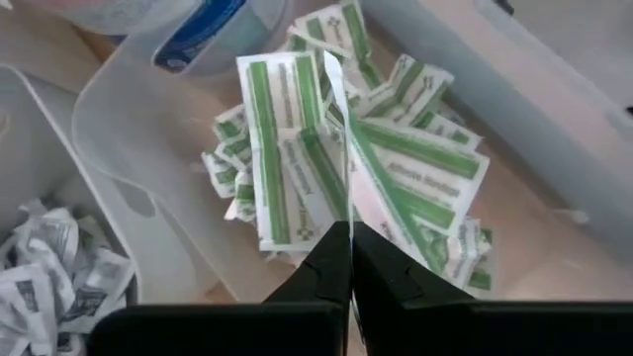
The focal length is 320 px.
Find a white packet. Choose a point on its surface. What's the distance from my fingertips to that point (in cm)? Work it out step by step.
Where the fingertips would meet: at (353, 232), depth ≈ 10.9 cm
White packet: at (102, 287), depth ≈ 19.4 cm
Forward = object depth - fingertip depth = 19.4 - 10.9 = 8.5 cm
Right of the fingertips ≈ -14.6 cm
Down from the fingertips ≈ 4.9 cm
Straight-line distance = sqrt(forward^2 + right^2 + down^2) = sqrt(8.5^2 + (-14.6)^2 + 4.9^2) = 17.6 cm
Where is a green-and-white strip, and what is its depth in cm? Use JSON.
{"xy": [431, 166], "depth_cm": 12.1}
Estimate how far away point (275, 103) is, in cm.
14.4
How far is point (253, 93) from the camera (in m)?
0.145
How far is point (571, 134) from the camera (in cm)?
11.9
